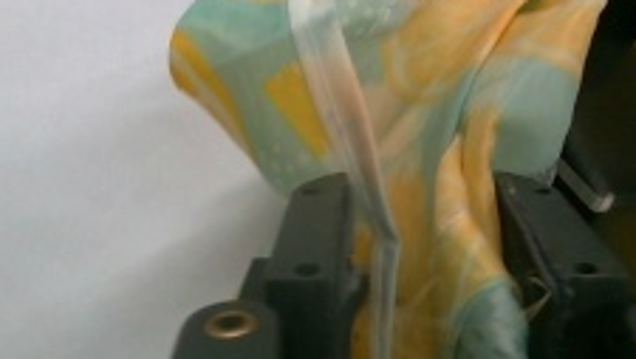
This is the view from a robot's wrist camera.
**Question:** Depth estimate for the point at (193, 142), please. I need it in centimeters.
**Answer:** 17.7 centimeters or so.

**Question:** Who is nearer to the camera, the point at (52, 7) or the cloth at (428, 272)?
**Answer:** The cloth at (428, 272), I think.

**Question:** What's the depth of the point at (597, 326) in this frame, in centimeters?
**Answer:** Depth: 7.1 centimeters.

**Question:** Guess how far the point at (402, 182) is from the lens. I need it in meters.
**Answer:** Estimated at 0.098 meters.

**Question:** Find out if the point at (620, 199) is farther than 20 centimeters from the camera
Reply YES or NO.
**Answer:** NO.

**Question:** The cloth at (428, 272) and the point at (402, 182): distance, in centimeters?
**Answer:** roughly 1.6 centimeters

